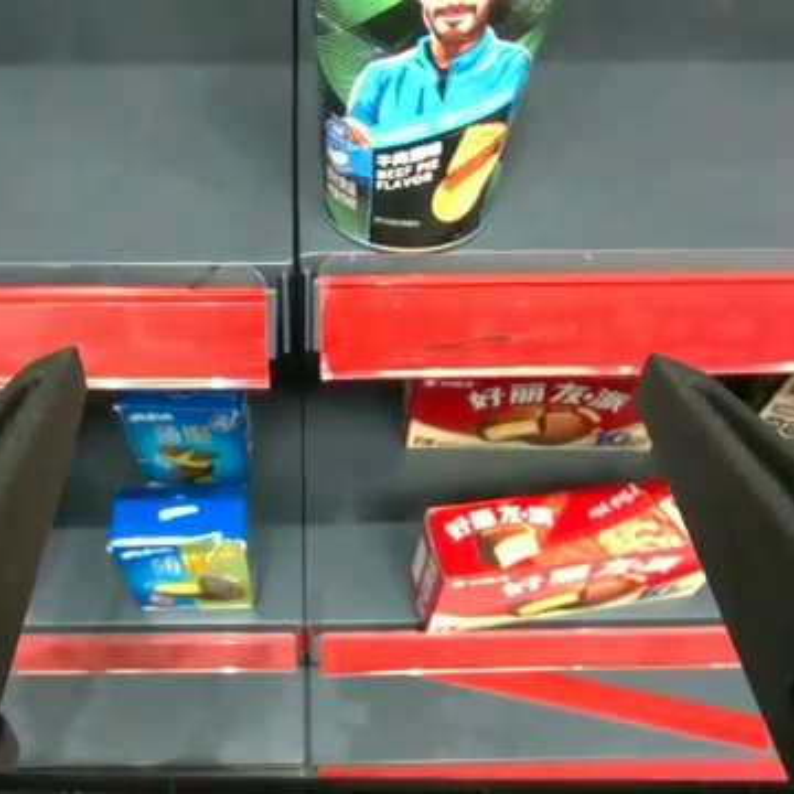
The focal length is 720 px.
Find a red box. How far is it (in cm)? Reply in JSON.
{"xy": [526, 559], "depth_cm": 54.6}
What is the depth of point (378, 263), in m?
0.28
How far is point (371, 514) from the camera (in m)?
0.68
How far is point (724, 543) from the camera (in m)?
0.10
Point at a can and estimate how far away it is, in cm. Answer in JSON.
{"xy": [422, 58], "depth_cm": 22.7}
